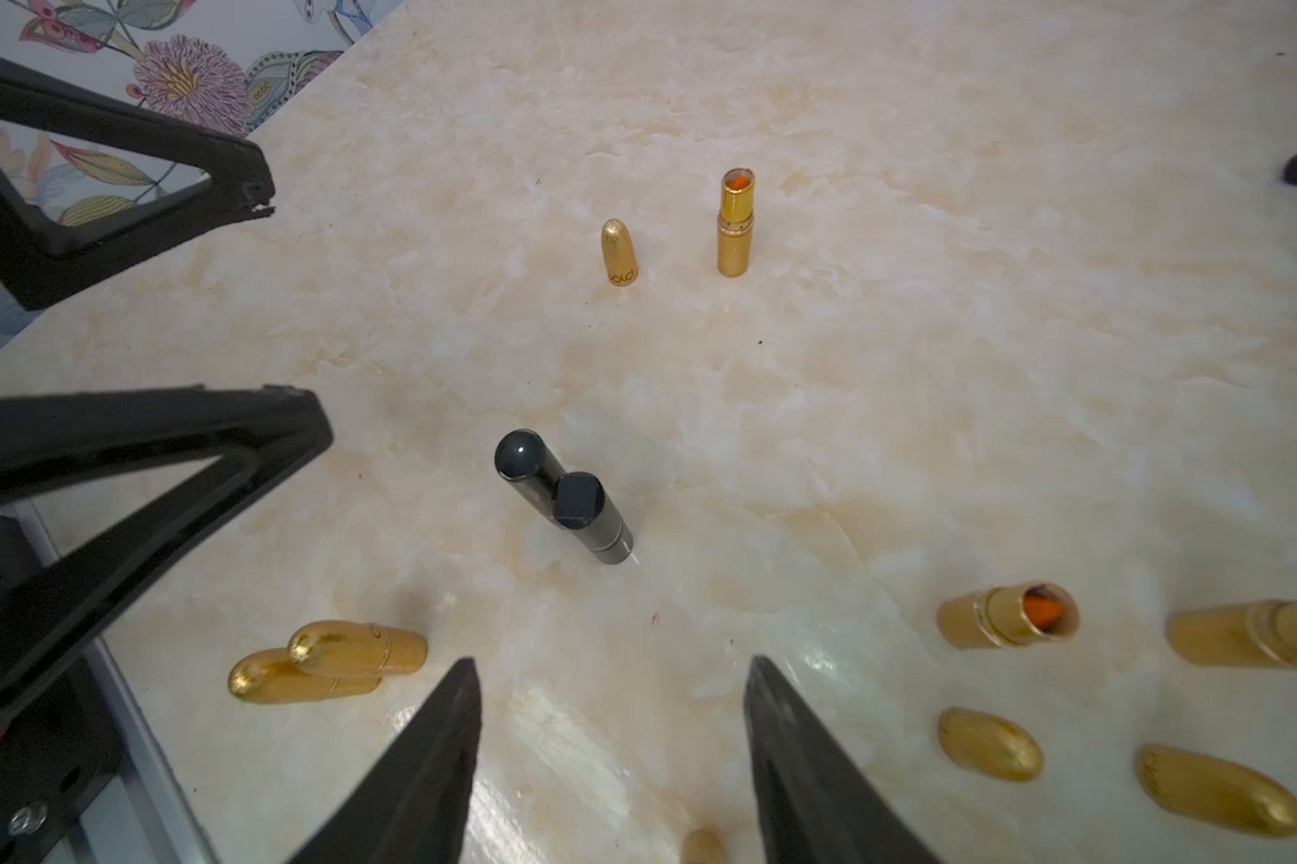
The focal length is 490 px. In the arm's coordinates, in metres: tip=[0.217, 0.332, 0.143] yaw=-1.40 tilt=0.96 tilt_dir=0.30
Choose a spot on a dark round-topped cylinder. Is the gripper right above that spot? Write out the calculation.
Dark round-topped cylinder: at (527, 464)
Spot straight below the gripper: (668, 691)
Error right in the image: about -0.041 m
Error up in the image: about 0.068 m
Image right, in the arm's axes = (cos(yaw), sin(yaw)) = (cos(-1.40), sin(-1.40)) = (0.170, -0.985)
Image up, in the arm's axes = (-sin(yaw), cos(yaw)) = (0.985, 0.170)
Move = error right * image right + error up * image up = -0.041 * (0.170, -0.985) + 0.068 * (0.985, 0.170) = (0.060, 0.052) m
New position = tip + move = (0.217, 0.332) + (0.060, 0.052) = (0.277, 0.384) m
Distance to move = sqrt(0.060^2 + 0.052^2) = 0.079 m
Lined up (within 0.02 m)? 0.079 >= 0.02, so no
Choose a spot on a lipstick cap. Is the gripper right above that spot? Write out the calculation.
Lipstick cap: at (339, 648)
Spot straight below the gripper: (668, 691)
Error right in the image: about -0.118 m
Error up in the image: about 0.012 m
Image right, in the arm's axes = (cos(yaw), sin(yaw)) = (cos(-1.40), sin(-1.40)) = (0.170, -0.985)
Image up, in the arm's axes = (-sin(yaw), cos(yaw)) = (0.985, 0.170)
Move = error right * image right + error up * image up = -0.118 * (0.170, -0.985) + 0.012 * (0.985, 0.170) = (-0.008, 0.118) m
New position = tip + move = (0.217, 0.332) + (-0.008, 0.118) = (0.209, 0.450) m
Distance to move = sqrt((-0.008)^2 + 0.118^2) = 0.118 m
Lined up (within 0.02 m)? 0.118 >= 0.02, so no
